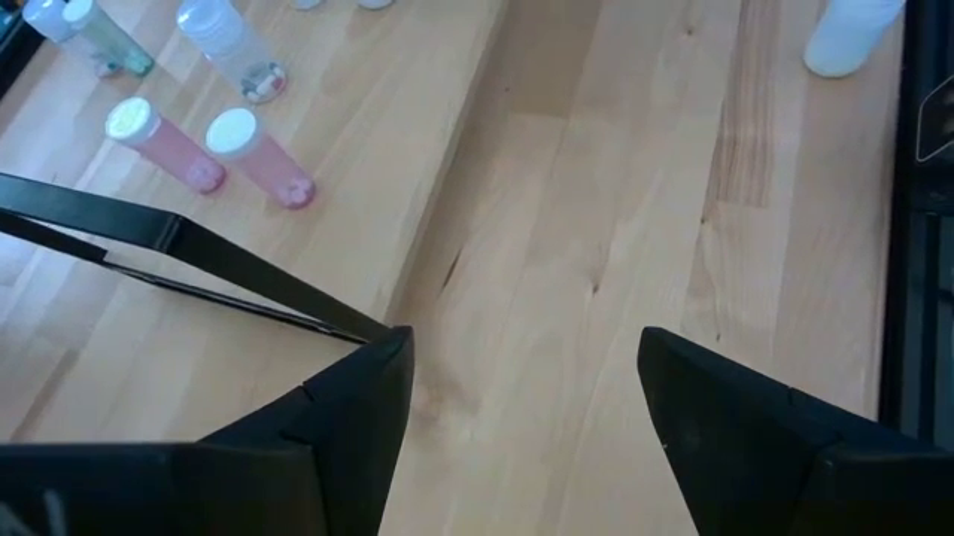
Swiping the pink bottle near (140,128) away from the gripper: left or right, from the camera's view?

left

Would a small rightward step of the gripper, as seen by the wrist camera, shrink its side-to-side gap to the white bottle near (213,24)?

no

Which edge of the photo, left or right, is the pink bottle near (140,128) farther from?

right

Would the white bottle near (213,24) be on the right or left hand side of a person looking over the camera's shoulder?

left

